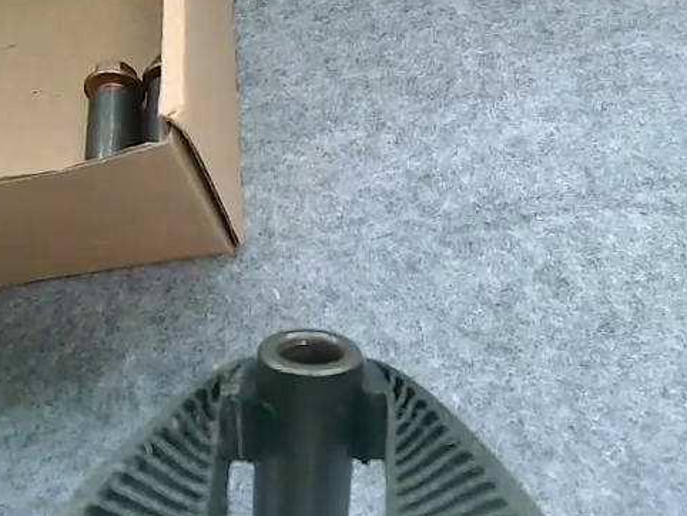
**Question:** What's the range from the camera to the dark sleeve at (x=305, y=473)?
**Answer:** 11.6 centimeters

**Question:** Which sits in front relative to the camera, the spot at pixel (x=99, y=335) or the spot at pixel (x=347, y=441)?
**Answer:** the spot at pixel (x=347, y=441)

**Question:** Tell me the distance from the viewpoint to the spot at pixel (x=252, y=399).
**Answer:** 11.4 centimeters

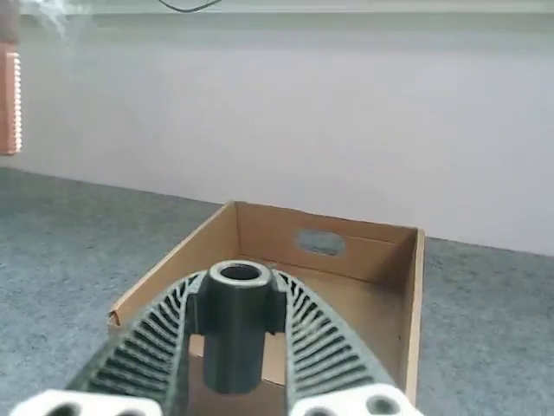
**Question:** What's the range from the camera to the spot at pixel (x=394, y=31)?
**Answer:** 38.7 centimeters

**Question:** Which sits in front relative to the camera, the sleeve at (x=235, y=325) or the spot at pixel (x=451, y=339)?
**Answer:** the sleeve at (x=235, y=325)

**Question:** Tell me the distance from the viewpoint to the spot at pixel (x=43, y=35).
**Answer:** 51.4 centimeters

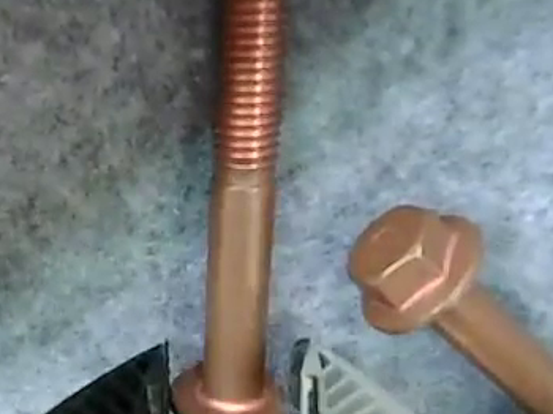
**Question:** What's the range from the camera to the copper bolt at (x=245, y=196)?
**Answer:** 10.1 centimeters

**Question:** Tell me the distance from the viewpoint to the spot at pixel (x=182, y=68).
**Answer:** 10.3 centimeters

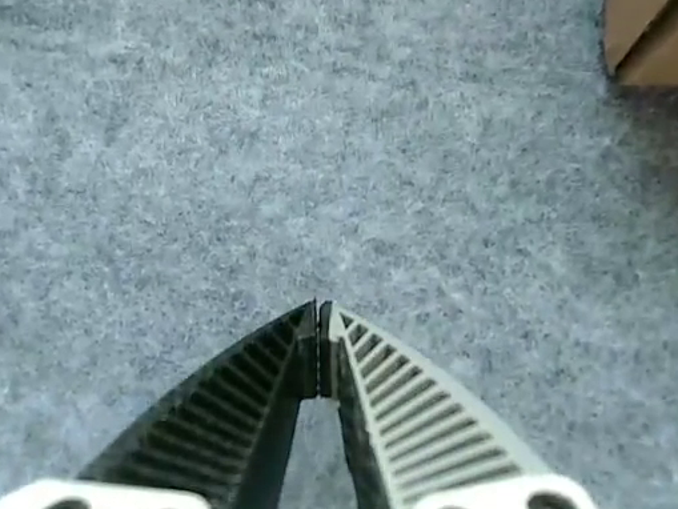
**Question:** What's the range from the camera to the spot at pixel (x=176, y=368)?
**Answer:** 14.0 centimeters

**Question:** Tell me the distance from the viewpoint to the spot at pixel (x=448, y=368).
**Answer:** 13.8 centimeters

